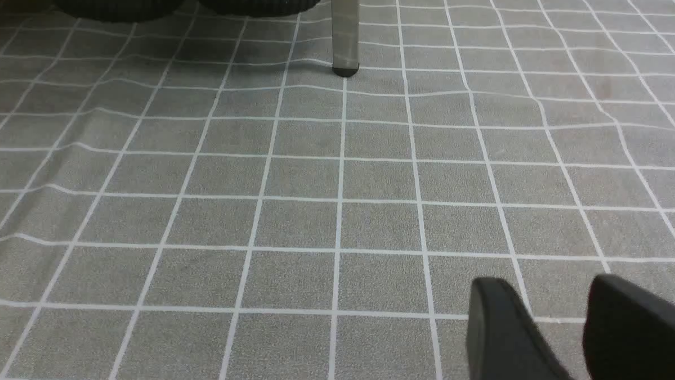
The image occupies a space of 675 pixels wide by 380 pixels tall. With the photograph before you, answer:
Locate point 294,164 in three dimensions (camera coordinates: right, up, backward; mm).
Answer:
(-36, 21, -425)

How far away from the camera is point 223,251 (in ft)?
1.168

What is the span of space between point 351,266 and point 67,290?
184 mm

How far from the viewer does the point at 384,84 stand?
51.7cm

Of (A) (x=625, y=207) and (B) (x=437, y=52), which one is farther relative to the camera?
(B) (x=437, y=52)

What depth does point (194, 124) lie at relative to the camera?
1.541 ft

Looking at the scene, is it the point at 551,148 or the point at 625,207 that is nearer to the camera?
the point at 625,207

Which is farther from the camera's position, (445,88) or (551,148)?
(445,88)

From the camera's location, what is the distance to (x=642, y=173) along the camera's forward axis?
418mm

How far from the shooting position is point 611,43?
0.577 m

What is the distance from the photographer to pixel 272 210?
38.5 cm

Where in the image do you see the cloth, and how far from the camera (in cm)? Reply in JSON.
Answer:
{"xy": [289, 211], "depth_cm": 38.4}

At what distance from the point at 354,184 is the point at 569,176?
175 millimetres

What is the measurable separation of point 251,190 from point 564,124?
0.955ft

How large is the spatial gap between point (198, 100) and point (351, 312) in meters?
0.286

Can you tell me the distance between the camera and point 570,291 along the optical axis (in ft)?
1.076

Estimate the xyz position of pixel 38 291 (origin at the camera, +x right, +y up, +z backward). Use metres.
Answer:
(-0.194, -0.066, -0.334)

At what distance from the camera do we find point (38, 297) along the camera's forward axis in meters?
0.330
